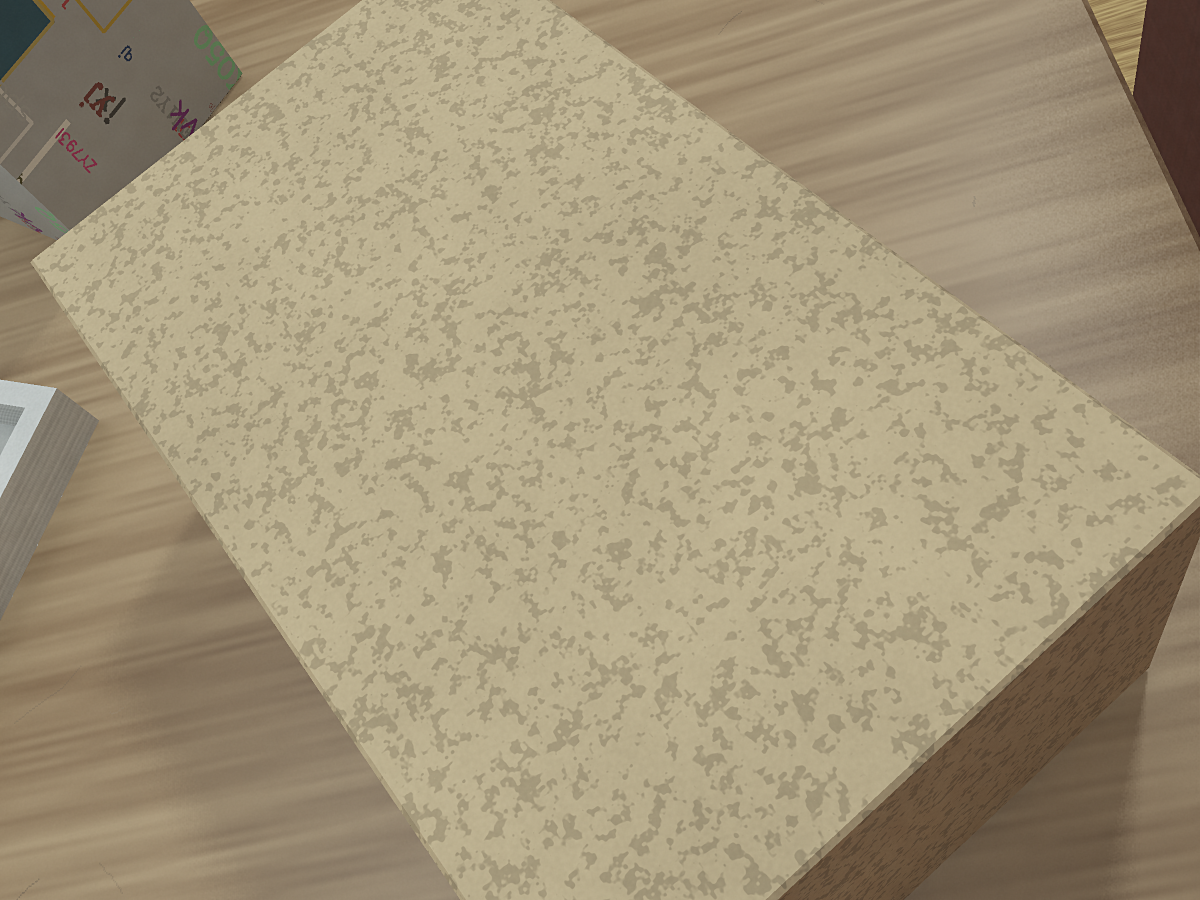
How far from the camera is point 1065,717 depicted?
19.6 cm

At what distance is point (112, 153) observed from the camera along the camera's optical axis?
1.105 ft

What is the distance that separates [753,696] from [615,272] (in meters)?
0.073

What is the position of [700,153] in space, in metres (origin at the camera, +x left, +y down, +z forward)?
(-0.017, -0.049, 0.202)

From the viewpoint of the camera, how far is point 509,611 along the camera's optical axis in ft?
0.567

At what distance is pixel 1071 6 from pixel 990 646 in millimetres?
203

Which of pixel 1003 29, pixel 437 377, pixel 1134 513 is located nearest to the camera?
pixel 1134 513

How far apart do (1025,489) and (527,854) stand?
8.1 cm

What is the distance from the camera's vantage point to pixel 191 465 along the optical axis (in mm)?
201

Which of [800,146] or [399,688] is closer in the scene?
[399,688]

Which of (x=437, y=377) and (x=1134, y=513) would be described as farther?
(x=437, y=377)

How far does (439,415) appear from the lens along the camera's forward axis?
192mm

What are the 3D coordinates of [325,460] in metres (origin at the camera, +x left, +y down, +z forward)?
(0.044, 0.002, 0.194)

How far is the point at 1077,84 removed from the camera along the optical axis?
282mm

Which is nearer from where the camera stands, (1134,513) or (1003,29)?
(1134,513)

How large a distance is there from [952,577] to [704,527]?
0.034 m

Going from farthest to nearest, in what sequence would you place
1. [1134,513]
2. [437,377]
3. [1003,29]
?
[1003,29] → [437,377] → [1134,513]

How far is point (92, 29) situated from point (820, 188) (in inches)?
7.63

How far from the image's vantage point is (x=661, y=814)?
0.154 meters

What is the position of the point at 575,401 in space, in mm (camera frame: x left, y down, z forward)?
(4, -7, 186)

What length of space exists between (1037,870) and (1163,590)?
62 millimetres

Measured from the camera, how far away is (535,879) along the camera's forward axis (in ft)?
0.507

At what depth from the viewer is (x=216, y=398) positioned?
0.676 feet
